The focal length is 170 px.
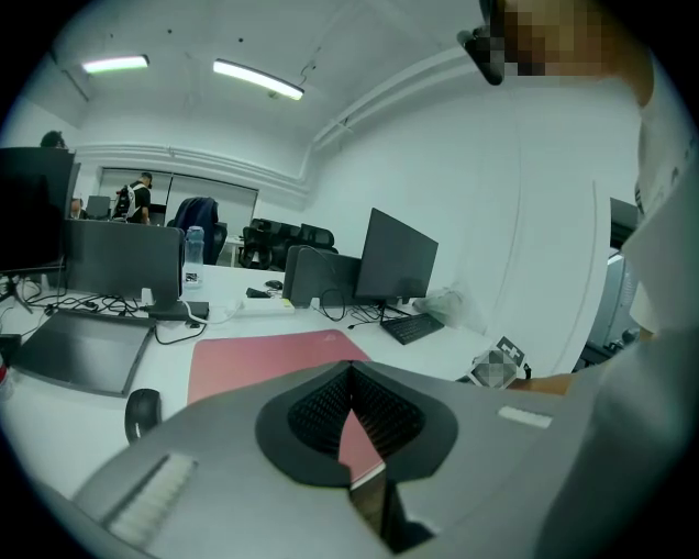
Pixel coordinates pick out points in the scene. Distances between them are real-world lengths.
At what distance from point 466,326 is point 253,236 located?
2.821 metres

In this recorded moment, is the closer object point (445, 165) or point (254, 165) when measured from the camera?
point (445, 165)

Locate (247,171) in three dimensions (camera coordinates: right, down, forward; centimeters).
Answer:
(-178.3, -190.2, 234.1)

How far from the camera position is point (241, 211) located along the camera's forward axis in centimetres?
287.4

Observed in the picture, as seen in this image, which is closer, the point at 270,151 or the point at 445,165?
the point at 445,165

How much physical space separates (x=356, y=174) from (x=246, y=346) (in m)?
2.416

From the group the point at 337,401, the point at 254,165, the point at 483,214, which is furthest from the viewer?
the point at 254,165

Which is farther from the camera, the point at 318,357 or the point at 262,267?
the point at 262,267

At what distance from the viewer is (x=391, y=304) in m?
0.984

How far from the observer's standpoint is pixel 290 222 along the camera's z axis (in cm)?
338.0

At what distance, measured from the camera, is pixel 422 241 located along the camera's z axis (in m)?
0.828

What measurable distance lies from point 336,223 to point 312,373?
7.998ft

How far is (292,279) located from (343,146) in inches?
118.39

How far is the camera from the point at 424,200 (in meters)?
1.284

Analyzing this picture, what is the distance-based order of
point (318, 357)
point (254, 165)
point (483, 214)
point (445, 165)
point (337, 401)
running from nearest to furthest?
point (337, 401) < point (318, 357) < point (483, 214) < point (445, 165) < point (254, 165)

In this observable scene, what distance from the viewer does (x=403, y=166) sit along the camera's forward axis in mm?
1470

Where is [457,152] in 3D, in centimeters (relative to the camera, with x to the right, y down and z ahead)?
(89.3, -105.4, 102.3)

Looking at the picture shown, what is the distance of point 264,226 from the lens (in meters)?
2.323

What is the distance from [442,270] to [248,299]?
1.217 m

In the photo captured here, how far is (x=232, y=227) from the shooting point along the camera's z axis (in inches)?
112.90

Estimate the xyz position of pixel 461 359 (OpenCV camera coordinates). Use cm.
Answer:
(43.9, 31.6, 54.3)

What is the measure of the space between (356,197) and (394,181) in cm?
60.2

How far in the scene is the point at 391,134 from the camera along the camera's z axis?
1617mm
